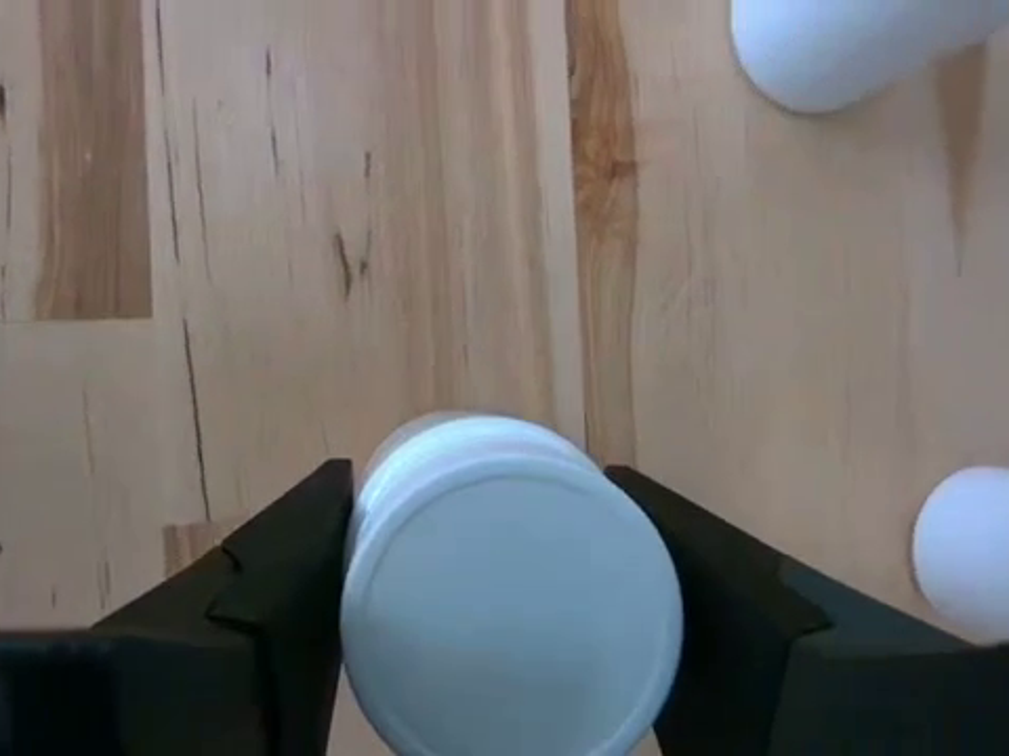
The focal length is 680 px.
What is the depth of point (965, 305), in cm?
17.5
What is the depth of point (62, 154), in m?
0.13
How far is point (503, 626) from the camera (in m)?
0.07
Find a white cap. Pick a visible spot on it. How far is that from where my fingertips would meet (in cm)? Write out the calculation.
Where the fingertips would meet: at (490, 502), depth ≈ 11.0 cm
White cap: at (513, 616), depth ≈ 6.9 cm
Forward = object depth - fingertip depth = 6.9 - 11.0 = -4.1 cm
Right of the fingertips ≈ -0.1 cm
Down from the fingertips ≈ 0.5 cm
Total distance = sqrt(forward^2 + right^2 + down^2) = sqrt((-4.1)^2 + (-0.1)^2 + 0.5^2) = 4.1 cm
